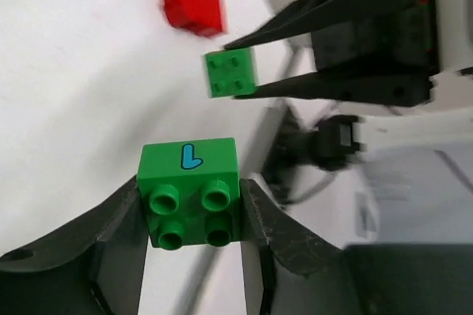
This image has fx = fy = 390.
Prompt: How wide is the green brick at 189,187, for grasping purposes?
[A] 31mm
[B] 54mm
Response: A

